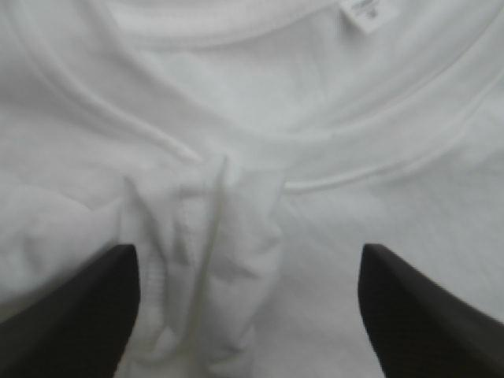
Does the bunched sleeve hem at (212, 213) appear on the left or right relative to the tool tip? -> Compared with the jaws, the bunched sleeve hem at (212, 213) is off to the left.
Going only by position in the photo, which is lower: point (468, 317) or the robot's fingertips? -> Point (468, 317) is lower in the photo.
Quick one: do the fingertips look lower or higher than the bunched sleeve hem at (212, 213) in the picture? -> In the picture, the fingertips appear lower than the bunched sleeve hem at (212, 213).
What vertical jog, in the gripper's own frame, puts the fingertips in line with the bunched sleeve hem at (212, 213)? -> Relative to where the jaws point in the wrist view, the bunched sleeve hem at (212, 213) is 0.017 m up.
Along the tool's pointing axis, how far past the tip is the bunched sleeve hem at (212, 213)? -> In the gripper's forward direction, the gap from the tips to the bunched sleeve hem at (212, 213) measures 0.006 m.
